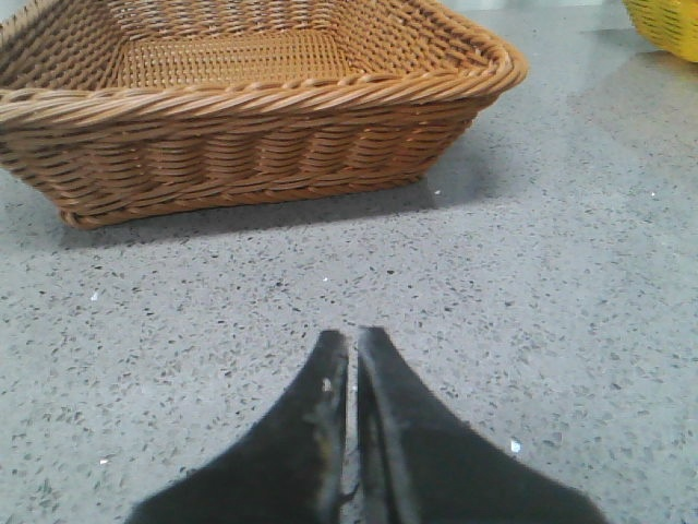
Prompt: Shift needed to aim at the brown basket near x=144, y=108, excluding any forward motion (metres)? Return JSON. Positive means left and up.
Response: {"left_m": 0.07, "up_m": 0.05}

Prompt: Does the TCP fall short of the brown basket near x=144, y=108 after 0.2 meters along its heading? Return JSON.
Response: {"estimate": false}

